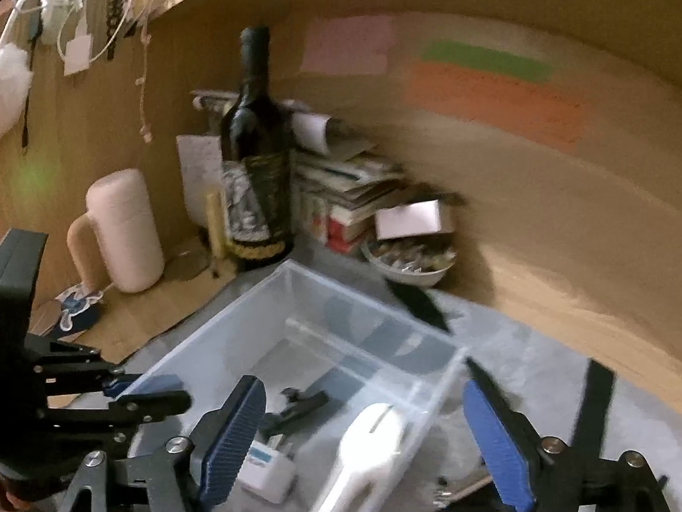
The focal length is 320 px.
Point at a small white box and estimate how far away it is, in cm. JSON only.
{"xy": [417, 218], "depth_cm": 32.5}
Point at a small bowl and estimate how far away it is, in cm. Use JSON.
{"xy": [426, 280], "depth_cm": 34.1}
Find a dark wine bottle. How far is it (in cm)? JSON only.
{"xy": [256, 142], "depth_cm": 25.6}
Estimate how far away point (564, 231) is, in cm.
29.8
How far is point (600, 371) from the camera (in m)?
0.28
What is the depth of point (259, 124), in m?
0.25
